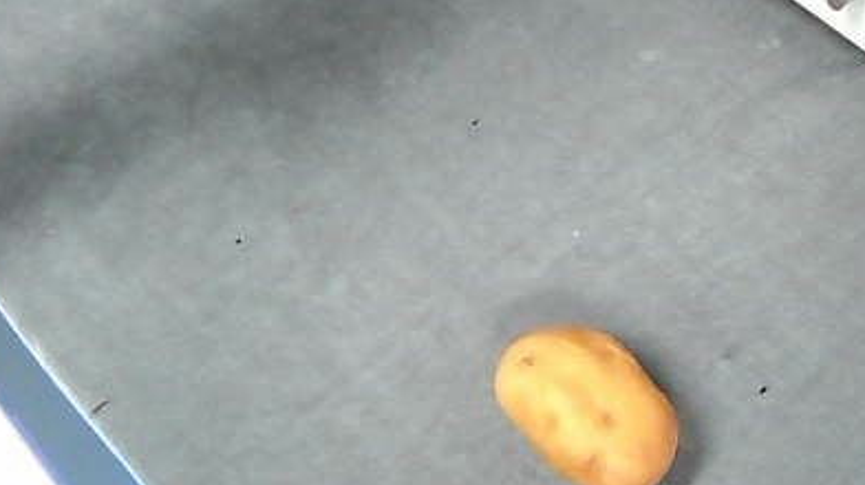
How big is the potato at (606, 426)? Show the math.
Actual size ~ 8.8 cm
Opposite edges: (528, 335), (656, 484)
Size in the image = sqrt((656 - 528)**2 + (484 - 335)**2) = 196 px
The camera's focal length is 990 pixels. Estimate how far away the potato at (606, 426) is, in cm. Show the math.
Depth = focal length * actual size / size in the image = 990 * 8.8 / 196 = 44.4 cm
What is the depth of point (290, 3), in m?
0.585
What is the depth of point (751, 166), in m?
0.534
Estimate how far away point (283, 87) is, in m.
0.564
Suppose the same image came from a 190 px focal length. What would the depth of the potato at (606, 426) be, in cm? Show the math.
Depth = focal length * actual size / size in the image = 190 * 8.8 / 196 = 8.5 cm
